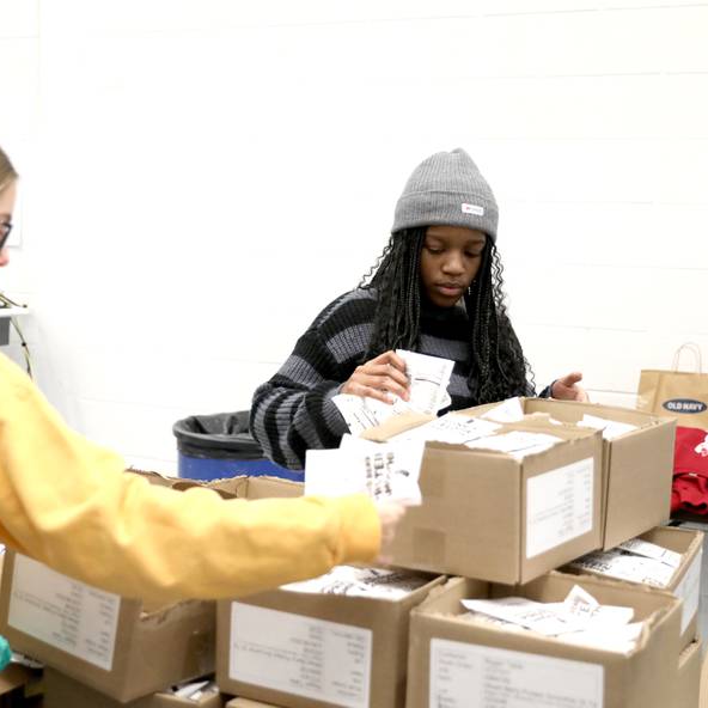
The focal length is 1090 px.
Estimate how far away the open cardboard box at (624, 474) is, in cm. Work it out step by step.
Edge pixels: (485, 418), (675, 420)
True size ≈ 29.3 cm
Apparent size = sqrt((675 - 485)^2 + (420 - 418)^2) = 190 px
Distance = focal length * true size / apparent size = 1090 * 29.3 / 190 = 168.1 cm
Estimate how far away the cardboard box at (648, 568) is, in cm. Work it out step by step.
Edge pixels: (561, 570), (702, 570)
True size ≈ 21.8 cm
Apparent size = 702 - 561 = 141 px
Distance = focal length * true size / apparent size = 1090 * 21.8 / 141 = 168.5 cm
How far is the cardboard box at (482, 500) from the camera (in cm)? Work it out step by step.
Edge pixels: (387, 547), (601, 546)
True size ≈ 28.2 cm
Apparent size = sqrt((601 - 387)^2 + (547 - 546)^2) = 214 px
Distance = focal length * true size / apparent size = 1090 * 28.2 / 214 = 143.6 cm
